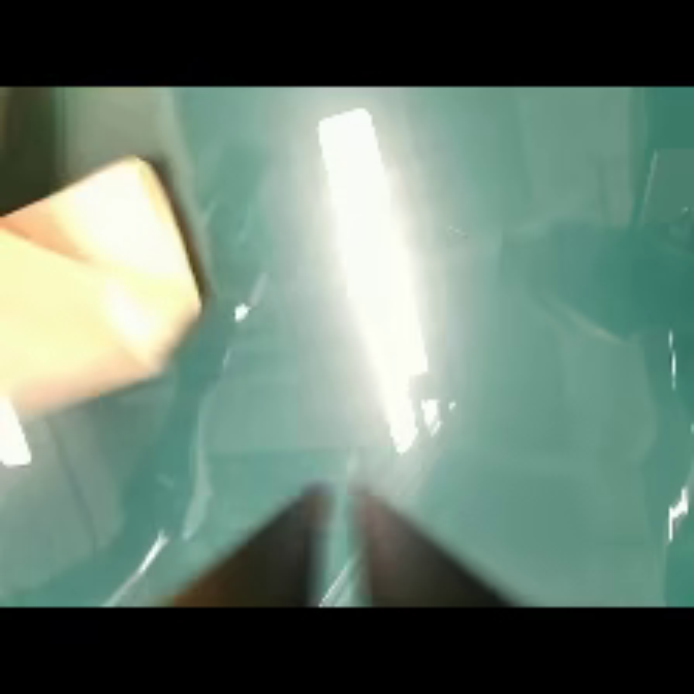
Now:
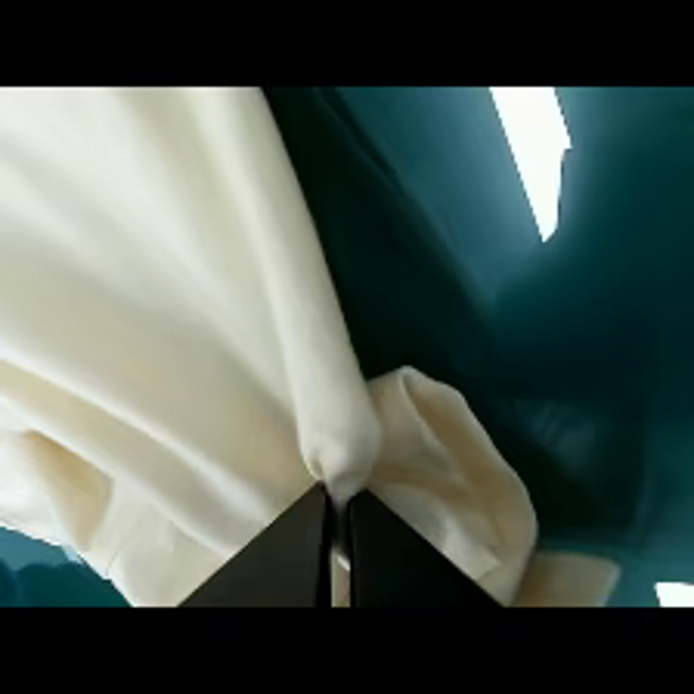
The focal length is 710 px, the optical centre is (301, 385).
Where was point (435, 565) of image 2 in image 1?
on the gripper
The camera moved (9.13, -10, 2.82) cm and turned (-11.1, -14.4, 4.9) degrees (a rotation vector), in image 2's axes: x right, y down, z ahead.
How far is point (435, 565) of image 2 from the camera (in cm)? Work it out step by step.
Match in image 1: it moves with the camera, so can't triangulate
Estimated depth ≈ 14.1 cm
